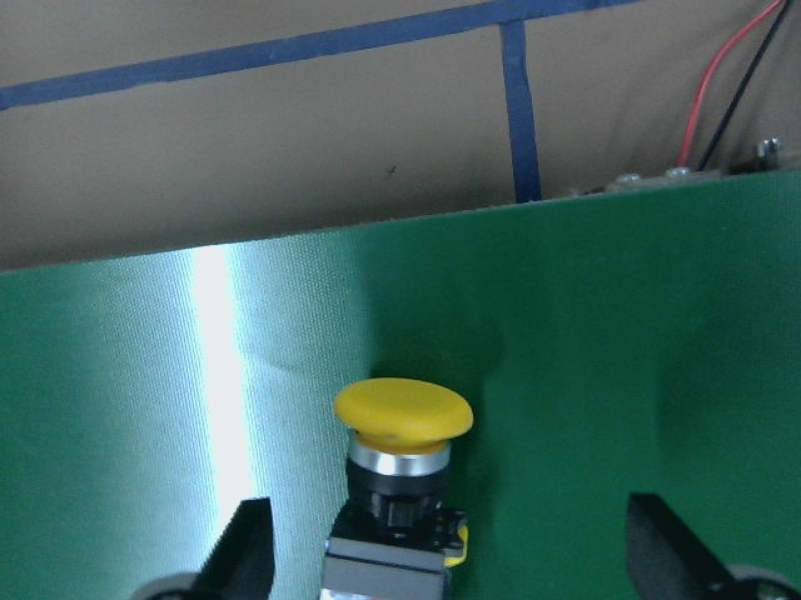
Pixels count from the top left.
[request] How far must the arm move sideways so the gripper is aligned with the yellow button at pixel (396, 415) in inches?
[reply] 0.5 inches to the left.
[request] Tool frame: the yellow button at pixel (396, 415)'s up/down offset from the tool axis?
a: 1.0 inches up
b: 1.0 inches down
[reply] a
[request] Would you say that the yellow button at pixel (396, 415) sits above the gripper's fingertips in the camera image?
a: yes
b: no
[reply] a
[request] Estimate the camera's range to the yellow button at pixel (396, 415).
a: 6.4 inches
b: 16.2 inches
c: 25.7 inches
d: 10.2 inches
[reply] a
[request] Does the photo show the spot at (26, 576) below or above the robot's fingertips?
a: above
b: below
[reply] b
